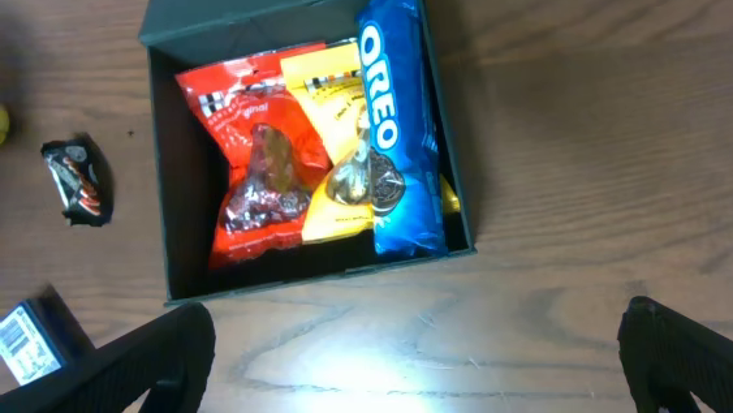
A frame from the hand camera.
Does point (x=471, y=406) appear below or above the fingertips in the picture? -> below
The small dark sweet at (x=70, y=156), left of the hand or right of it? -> left
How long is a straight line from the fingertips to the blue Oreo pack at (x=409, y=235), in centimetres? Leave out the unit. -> 14.9
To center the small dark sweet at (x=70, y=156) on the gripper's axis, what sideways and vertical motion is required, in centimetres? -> 28.8 left, 5.9 down
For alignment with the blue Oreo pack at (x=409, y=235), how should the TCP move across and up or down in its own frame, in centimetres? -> 0.3 left, 6.1 down
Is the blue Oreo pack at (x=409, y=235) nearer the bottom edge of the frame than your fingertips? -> no
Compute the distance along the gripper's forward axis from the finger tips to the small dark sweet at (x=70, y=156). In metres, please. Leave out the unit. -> 0.252
